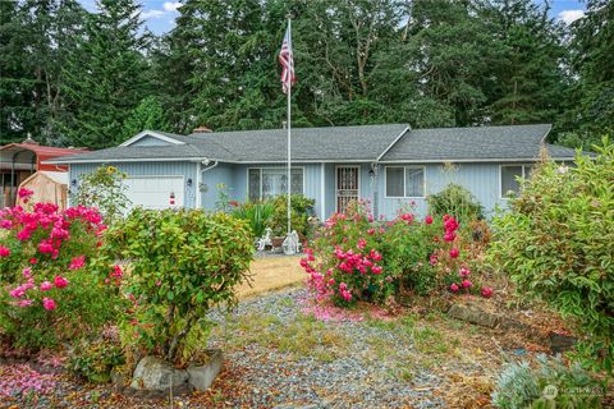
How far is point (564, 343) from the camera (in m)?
4.137
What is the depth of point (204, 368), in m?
3.152
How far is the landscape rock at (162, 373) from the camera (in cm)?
307.4
